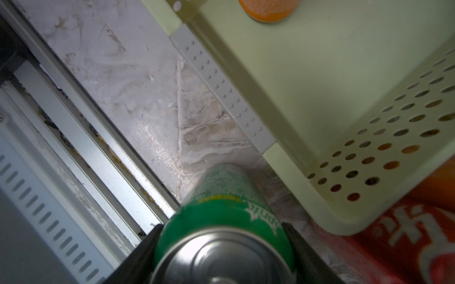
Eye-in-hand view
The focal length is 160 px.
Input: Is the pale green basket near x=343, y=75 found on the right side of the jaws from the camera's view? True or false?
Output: true
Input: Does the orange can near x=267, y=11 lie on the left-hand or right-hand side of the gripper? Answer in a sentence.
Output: It's right for the orange can near x=267, y=11.
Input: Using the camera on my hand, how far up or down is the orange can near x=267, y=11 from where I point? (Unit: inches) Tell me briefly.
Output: 4.8 inches up in the wrist view.
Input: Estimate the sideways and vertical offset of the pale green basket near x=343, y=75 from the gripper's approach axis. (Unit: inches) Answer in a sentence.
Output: Shift 4.8 inches right and 2.8 inches up.
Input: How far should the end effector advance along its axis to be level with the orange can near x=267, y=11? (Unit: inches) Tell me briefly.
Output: Something like 4.7 inches.
